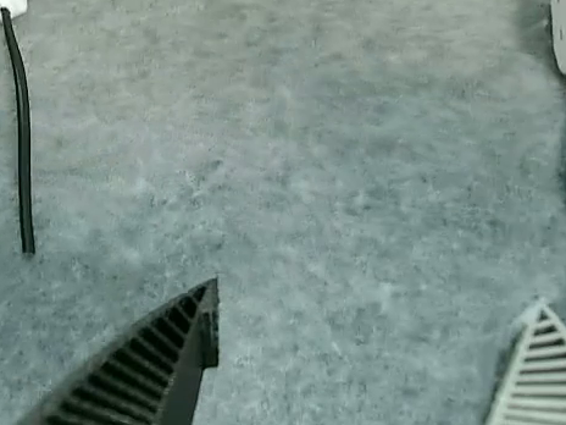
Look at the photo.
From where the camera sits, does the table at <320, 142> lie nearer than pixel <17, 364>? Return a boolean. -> false
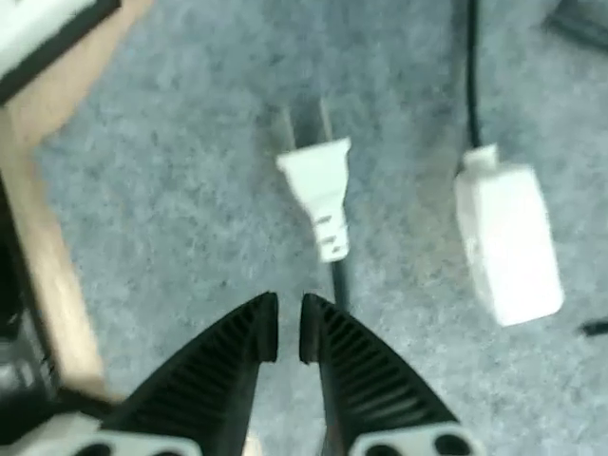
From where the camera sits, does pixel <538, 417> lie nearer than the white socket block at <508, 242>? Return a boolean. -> false
